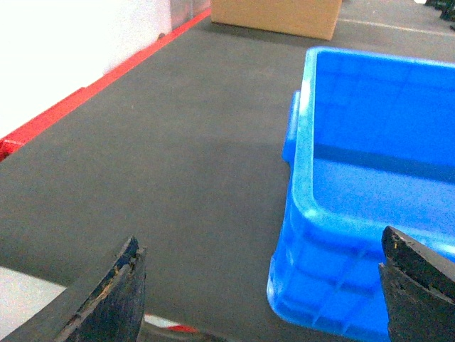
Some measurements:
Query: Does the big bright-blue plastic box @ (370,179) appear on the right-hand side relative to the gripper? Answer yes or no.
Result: Yes.
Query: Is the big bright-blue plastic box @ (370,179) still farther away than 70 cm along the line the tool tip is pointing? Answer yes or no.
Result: No.
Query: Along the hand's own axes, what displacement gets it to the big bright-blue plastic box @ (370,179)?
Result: Right 20.7 cm, down 16.1 cm and forward 31.2 cm.
